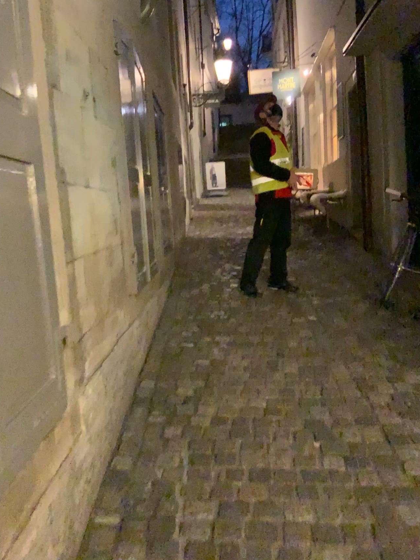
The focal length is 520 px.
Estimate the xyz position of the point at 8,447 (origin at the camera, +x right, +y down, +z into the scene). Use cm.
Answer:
(-47, 39, 121)

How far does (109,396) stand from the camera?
85.8 inches

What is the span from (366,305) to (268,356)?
1275 mm

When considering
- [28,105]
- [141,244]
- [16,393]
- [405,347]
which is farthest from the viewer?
[141,244]

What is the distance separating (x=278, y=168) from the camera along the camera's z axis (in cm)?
464

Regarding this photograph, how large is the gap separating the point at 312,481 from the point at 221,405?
732 mm

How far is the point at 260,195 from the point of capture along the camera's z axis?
4.71 metres

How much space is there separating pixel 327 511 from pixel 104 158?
1.82 m

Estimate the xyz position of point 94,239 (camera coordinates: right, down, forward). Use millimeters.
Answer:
(-505, -177, 2275)

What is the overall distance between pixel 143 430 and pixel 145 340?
106 cm

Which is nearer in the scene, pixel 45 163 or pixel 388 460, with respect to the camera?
pixel 45 163

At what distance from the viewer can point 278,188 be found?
15.3 feet

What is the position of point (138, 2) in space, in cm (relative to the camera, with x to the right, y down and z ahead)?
(-56, -220, 409)

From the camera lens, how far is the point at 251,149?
462cm

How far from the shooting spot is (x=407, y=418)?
2.45 metres

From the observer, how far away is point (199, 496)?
6.32ft

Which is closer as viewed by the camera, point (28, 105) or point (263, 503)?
point (28, 105)

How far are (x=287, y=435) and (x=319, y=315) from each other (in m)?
1.81

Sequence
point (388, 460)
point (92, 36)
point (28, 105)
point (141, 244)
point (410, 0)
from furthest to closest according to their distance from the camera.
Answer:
point (410, 0) > point (141, 244) > point (92, 36) > point (388, 460) > point (28, 105)

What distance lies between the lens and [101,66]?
2518 millimetres

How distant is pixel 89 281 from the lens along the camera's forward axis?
215cm

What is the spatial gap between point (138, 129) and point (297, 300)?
194 centimetres
